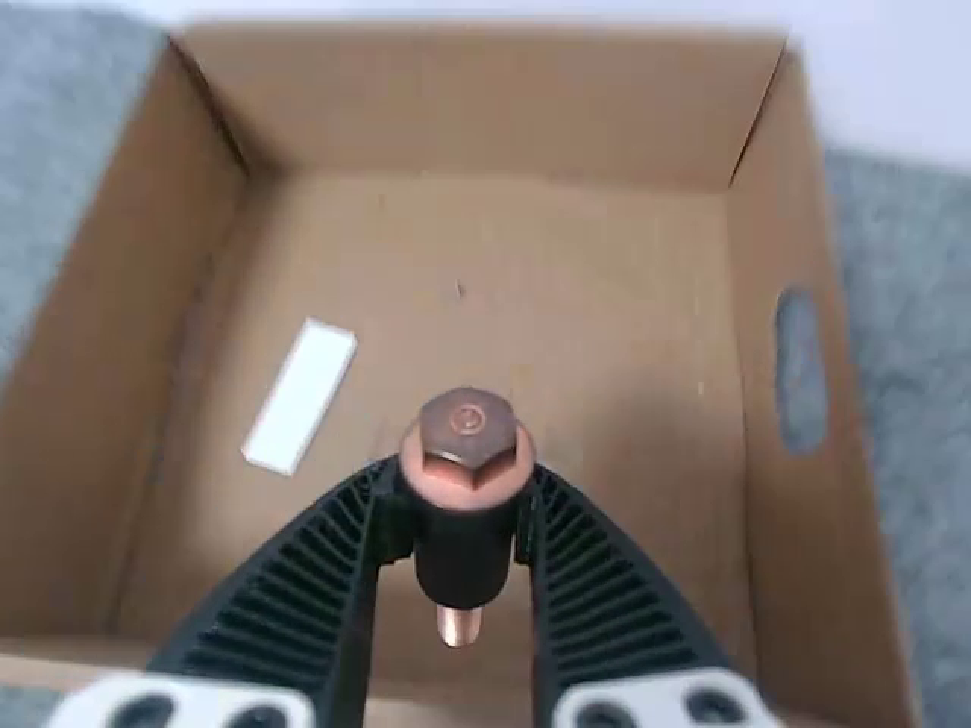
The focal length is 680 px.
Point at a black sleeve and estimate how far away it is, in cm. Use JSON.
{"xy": [458, 560], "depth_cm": 11.9}
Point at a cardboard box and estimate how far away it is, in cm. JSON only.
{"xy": [766, 228], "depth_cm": 21.6}
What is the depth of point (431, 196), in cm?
26.1
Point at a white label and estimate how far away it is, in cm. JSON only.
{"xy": [299, 393], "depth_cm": 22.4}
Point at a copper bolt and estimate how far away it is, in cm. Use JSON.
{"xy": [466, 437], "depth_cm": 10.9}
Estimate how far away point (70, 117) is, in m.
0.288
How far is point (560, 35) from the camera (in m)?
0.206
